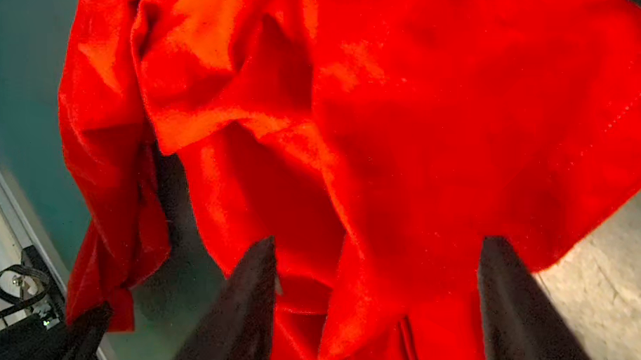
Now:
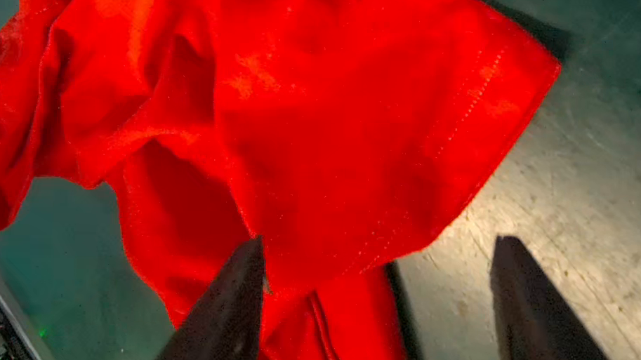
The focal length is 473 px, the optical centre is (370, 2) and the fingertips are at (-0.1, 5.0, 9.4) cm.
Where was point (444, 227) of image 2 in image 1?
[568, 248]
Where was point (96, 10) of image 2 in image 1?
out of view
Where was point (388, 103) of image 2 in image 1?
[514, 109]
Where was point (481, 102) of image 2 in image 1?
[627, 118]
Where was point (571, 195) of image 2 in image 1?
out of view
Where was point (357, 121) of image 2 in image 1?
[475, 125]
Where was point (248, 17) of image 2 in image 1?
[355, 1]
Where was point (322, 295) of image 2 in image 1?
[410, 304]
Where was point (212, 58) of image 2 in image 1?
[304, 42]
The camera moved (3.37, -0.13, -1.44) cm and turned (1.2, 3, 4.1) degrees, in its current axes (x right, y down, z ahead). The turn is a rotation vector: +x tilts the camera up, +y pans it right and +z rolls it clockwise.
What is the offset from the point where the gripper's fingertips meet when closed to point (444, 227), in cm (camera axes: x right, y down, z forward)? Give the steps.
Match in image 1: (568, 248)
Lens distortion: small
Corrected for the turn = (568, 248) rotated by (-1.2, -3, -4.1) degrees = (559, 241)
Parallax in x = 559 - 444 = 115 px
Pixels from centre = 559 - 370 = 189 px
Depth = (focal length * move right - pixels from centre * move ahead) / parallax = (473 * 3.37 - 189 * (-1.44)) / 115 = (1594.01 - (-272.16)) / 115 = 1866.17 / 115 = 16.2 cm
Right of the camera: about 2.5 cm
Down from the camera: about 7.2 cm
From the fingertips = (right, down, depth) - fingertips = (2.5, 7.2, 16.2) - (-0.1, 5.0, 9.4) = (2.6, 2.2, 6.8) cm
Between the fingers? no
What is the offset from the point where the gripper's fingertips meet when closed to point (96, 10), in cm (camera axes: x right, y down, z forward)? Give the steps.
Match in image 1: out of view, so can't triangulate
Estimated depth: about 21.4 cm
Right of the camera = (x - centre x) * depth / focal length = (96 - 370) * 21.4 / 473 = -12.4 cm
Down from the camera = (y - centre y) * depth / focal length = (10 - 2) * 21.4 / 473 = 0.4 cm
From the fingertips = (right, down, depth) - fingertips = (-12.4, 0.4, 21.4) - (-0.1, 5.0, 9.4) = (-12.3, -4.6, 12.0) cm
Between the fingers? no
